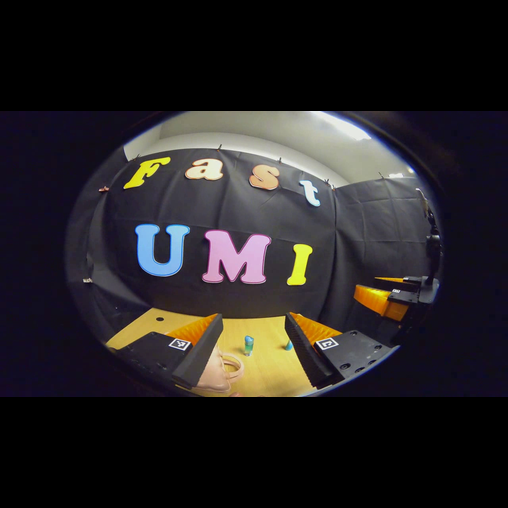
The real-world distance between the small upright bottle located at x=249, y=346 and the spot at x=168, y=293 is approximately fifty-eight centimetres.
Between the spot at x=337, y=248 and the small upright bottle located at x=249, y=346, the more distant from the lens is the spot at x=337, y=248.
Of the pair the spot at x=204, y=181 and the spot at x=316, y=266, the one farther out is the spot at x=316, y=266.
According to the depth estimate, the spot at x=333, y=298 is eighty-one centimetres from the camera.
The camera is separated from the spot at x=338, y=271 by eighty-three centimetres.
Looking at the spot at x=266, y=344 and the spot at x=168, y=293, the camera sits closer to the spot at x=266, y=344.
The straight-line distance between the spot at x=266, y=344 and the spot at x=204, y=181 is one hundred eight centimetres.
